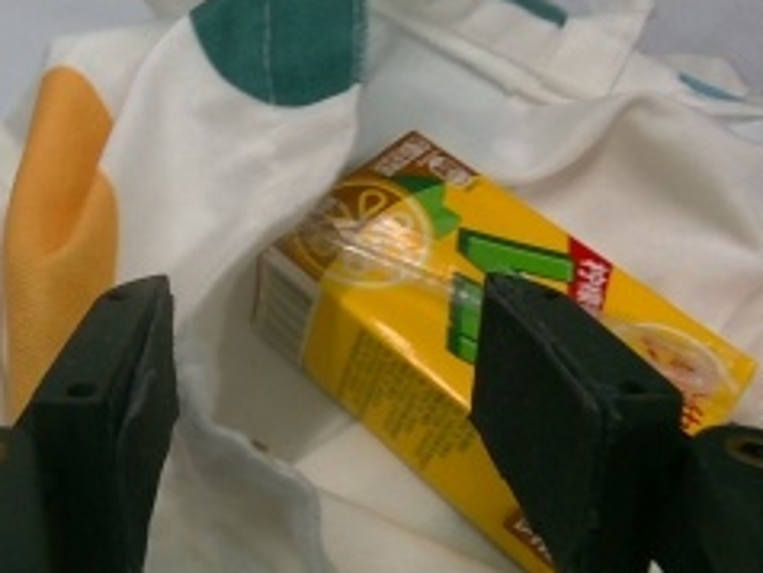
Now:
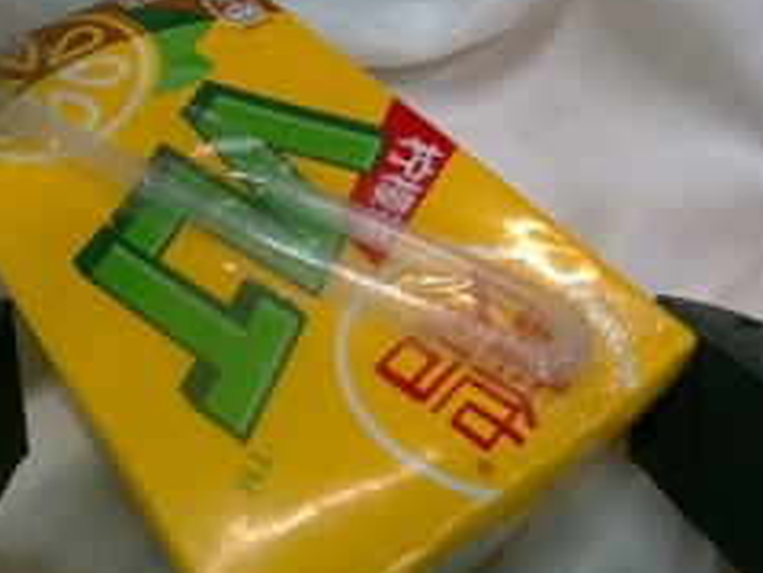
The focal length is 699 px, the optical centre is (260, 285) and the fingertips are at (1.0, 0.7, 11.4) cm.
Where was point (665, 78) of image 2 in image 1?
[676, 201]
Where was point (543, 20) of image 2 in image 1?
[594, 160]
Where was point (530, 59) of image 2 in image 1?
[581, 180]
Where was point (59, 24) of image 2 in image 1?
[348, 186]
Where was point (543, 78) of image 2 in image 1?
[594, 194]
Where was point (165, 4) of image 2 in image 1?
[408, 172]
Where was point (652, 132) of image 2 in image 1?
[672, 233]
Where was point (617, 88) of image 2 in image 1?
[643, 203]
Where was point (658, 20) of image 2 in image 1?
[671, 168]
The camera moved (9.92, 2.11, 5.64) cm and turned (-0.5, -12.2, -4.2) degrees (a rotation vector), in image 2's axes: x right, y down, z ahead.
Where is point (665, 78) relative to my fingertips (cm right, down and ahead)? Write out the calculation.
Match in image 1: (676, 201)
Lens distortion: small
With the camera's turn undone = (676, 201) rotated by (0.5, 12.2, 4.2) degrees = (918, 222)
Shift in x = 918 − 665 = 253 px
Pixels from centre = 918 − 260 = 658 px
Depth = (focal length × move right − pixels from centre × move ahead) / shift = (699 × 9.92 − 658 × 5.64) / 253 = (6934.08 − 3711.12) / 253 = 3222.96 / 253 = 12.7 cm
Right of the camera = (x − centre x) × depth / focal length = (665 − 260) × 12.7 / 699 = 7.4 cm
Down from the camera = (y − centre y) × depth / focal length = (78 − 285) × 12.7 / 699 = -3.8 cm
From the fingertips = (right, down, depth) − fingertips = (7.4, -3.8, 12.7) − (1.0, 0.7, 11.4) = (6.4, -4.5, 1.3) cm
Between the fingers? no
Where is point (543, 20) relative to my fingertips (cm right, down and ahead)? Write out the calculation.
Match in image 1: (594, 160)
Lens distortion: small
With the camera's turn undone = (594, 160) rotated by (0.5, 12.2, 4.2) degrees = (812, 170)
Shift in x = 812 − 543 = 269 px
Pixels from centre = 812 − 260 = 552 px
Depth = (focal length × move right − pixels from centre × move ahead) / shift = (699 × 9.92 − 552 × 5.64) / 269 = (6934.08 − 3113.28) / 269 = 3820.8 / 269 = 14.2 cm
Right of the camera = (x − centre x) × depth / focal length = (543 − 260) × 14.2 / 699 = 5.7 cm
Down from the camera = (y − centre y) × depth / focal length = (20 − 285) × 14.2 / 699 = -5.4 cm
From the fingertips = (right, down, depth) − fingertips = (5.7, -5.4, 14.2) − (1.0, 0.7, 11.4) = (4.7, -6.1, 2.8) cm
Between the fingers? no
